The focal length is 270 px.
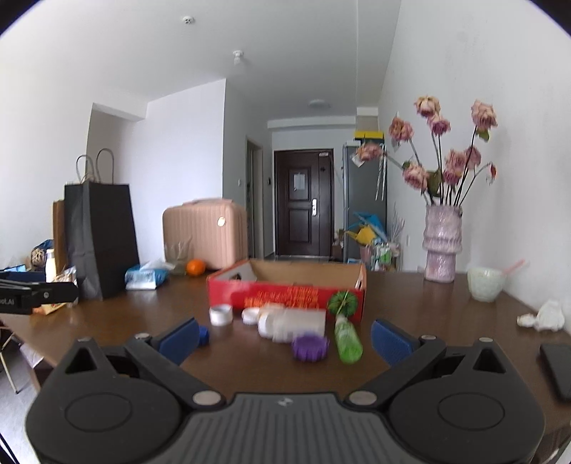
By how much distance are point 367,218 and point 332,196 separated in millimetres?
2225

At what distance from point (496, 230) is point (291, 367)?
775 mm

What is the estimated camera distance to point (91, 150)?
9.486 ft

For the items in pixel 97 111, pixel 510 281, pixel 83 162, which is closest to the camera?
pixel 510 281

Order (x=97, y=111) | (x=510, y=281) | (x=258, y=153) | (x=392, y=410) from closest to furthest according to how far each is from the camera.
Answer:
(x=392, y=410) → (x=510, y=281) → (x=97, y=111) → (x=258, y=153)

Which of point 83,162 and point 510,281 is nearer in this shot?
point 510,281

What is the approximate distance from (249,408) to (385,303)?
0.587 meters

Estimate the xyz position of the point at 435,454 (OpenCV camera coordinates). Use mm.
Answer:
(28, 38, 34)

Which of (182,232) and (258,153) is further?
(258,153)

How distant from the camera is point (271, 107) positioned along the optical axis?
3.909 metres

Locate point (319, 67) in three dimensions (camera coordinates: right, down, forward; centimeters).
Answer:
(39.1, -225.6, 254.2)

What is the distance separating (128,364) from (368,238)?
9.560 feet

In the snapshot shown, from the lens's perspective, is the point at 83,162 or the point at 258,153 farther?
the point at 258,153

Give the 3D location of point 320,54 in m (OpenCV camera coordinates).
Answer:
(0.368, -2.198, 2.232)

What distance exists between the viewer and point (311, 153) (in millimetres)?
4888

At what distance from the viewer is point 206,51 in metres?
2.081

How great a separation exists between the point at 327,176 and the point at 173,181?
291.5 cm

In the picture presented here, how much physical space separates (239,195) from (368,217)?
178.4 centimetres

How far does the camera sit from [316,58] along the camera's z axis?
91.31 inches

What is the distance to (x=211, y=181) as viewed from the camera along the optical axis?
10.043ft

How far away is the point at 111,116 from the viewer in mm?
3031

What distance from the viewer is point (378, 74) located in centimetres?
239.6

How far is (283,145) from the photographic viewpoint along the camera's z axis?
4.934 meters
